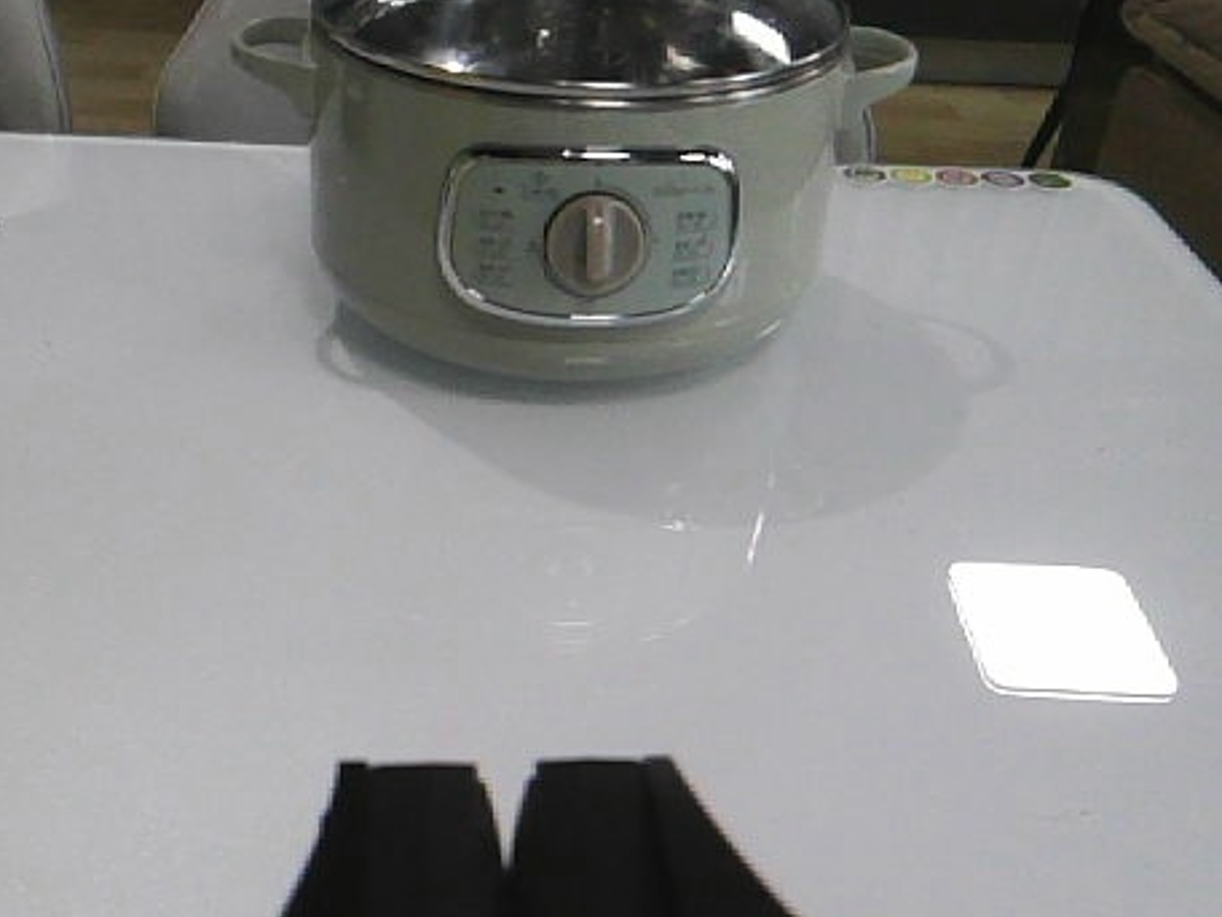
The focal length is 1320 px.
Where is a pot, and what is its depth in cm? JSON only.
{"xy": [574, 130], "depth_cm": 51.1}
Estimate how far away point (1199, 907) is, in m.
0.38
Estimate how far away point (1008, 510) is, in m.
0.54
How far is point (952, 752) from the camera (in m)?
0.42
